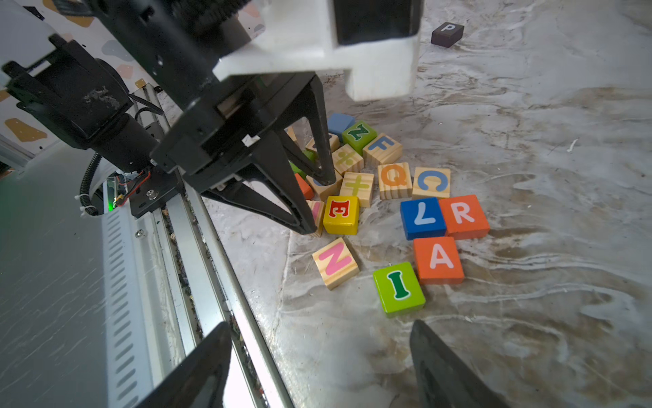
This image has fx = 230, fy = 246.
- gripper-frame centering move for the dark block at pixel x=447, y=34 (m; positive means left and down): [-0.171, -0.140]
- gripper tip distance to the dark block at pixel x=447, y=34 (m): 0.387
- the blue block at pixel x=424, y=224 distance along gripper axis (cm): 9.6
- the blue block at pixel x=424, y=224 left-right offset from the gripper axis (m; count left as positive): -0.083
